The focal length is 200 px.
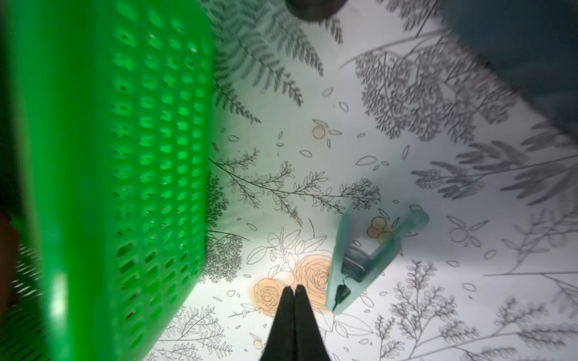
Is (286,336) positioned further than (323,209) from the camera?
No

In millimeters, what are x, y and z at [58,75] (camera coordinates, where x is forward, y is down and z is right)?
(50, -25, -58)

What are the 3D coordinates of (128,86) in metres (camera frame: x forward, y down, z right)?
(0.071, -0.031, -0.057)

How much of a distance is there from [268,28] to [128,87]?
8.5 cm

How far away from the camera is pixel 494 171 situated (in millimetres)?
102

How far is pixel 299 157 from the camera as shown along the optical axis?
0.420 feet

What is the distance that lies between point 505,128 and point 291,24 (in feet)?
0.400

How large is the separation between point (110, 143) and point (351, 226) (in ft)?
0.393

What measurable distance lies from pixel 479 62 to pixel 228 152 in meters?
0.145

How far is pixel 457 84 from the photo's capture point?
0.331 ft

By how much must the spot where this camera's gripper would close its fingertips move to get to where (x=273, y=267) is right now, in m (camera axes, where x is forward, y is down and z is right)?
(0.051, 0.007, -0.014)

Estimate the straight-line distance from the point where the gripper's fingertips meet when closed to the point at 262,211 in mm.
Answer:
59

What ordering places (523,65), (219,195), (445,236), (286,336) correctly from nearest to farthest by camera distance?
(286,336) → (523,65) → (445,236) → (219,195)

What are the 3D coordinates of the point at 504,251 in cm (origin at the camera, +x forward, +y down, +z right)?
(10.7, 3.4, 11.2)

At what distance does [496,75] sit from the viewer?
96 millimetres

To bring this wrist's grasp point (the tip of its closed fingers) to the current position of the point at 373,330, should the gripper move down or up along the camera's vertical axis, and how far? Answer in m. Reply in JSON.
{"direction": "down", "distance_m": 0.040}

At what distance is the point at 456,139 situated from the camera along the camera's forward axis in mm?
105

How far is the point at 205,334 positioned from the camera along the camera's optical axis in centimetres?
17.4

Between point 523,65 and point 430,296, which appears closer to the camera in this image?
point 523,65

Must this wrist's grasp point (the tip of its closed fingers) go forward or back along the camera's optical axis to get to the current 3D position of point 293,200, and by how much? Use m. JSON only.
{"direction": "forward", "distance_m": 0.038}

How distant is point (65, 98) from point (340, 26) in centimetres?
11.9

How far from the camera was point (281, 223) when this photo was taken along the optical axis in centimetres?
13.9

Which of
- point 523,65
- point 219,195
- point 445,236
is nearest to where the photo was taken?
point 523,65

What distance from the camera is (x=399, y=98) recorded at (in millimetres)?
108

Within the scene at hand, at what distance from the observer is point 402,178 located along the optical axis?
4.50 inches

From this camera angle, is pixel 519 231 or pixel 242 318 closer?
pixel 519 231

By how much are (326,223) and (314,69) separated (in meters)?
0.087
